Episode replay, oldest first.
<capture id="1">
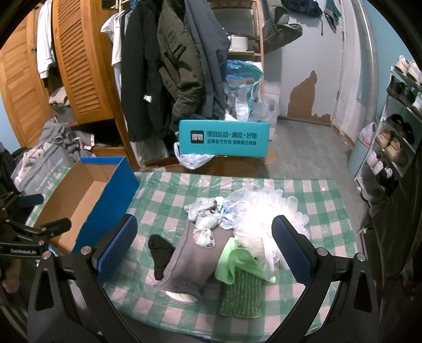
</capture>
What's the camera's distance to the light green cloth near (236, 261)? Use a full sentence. The estimated depth of the light green cloth near (236, 261) from the camera is 25.2 centimetres.
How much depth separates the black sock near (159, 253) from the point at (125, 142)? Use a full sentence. The range offset of the point at (125, 142) beyond the black sock near (159, 253) is 62.1 centimetres.
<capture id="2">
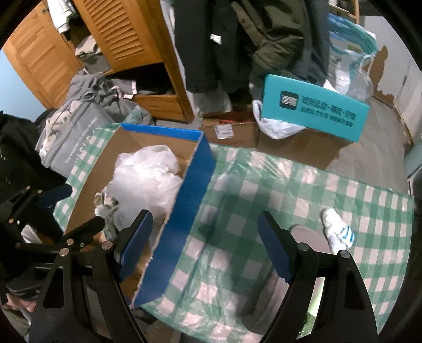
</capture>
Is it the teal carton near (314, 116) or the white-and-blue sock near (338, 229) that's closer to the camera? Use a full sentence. Between the teal carton near (314, 116) and the white-and-blue sock near (338, 229), the one closer to the camera is the white-and-blue sock.
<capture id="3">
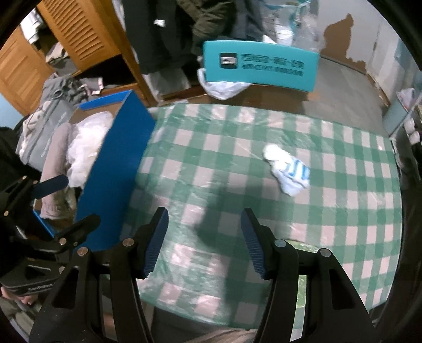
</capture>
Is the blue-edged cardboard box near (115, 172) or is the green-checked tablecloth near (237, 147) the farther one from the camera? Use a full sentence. Of the blue-edged cardboard box near (115, 172) and the green-checked tablecloth near (237, 147), the one farther from the camera is the green-checked tablecloth.
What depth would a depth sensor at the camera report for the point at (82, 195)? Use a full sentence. The point at (82, 195) lies at roughly 18.2 centimetres from the camera.
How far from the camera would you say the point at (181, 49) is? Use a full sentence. The point at (181, 49) appears at a camera distance of 44.9 centimetres.
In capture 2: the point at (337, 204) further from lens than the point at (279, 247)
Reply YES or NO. YES
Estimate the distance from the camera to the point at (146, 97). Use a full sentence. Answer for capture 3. The camera sees the point at (146, 97) at a depth of 81.5 centimetres.
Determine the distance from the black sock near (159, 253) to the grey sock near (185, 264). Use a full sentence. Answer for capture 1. The straight-line distance between the black sock near (159, 253) and the grey sock near (185, 264) is 6.5 centimetres.
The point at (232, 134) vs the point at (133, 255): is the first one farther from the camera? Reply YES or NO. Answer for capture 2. YES
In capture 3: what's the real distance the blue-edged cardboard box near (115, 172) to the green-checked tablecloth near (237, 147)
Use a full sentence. The actual distance between the blue-edged cardboard box near (115, 172) and the green-checked tablecloth near (237, 147) is close to 22.2 centimetres.
